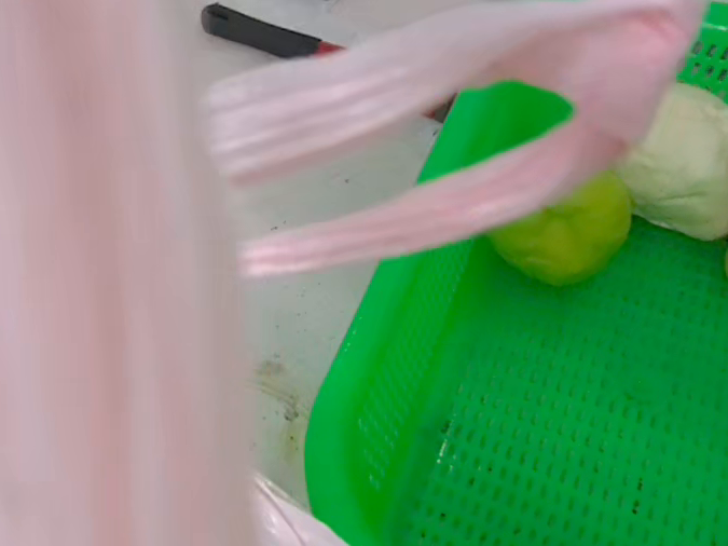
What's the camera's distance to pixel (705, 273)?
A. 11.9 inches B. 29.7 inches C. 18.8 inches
C. 18.8 inches
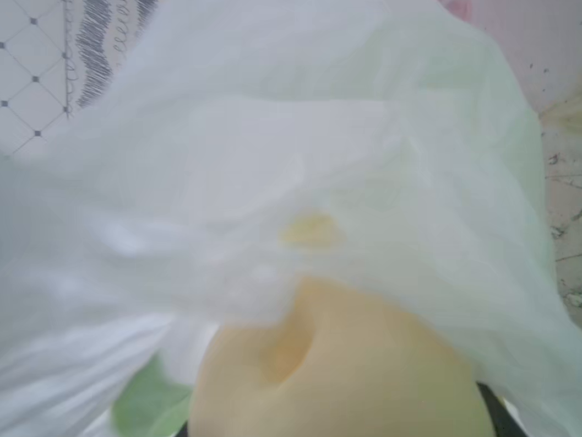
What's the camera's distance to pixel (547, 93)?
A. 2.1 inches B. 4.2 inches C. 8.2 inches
C. 8.2 inches
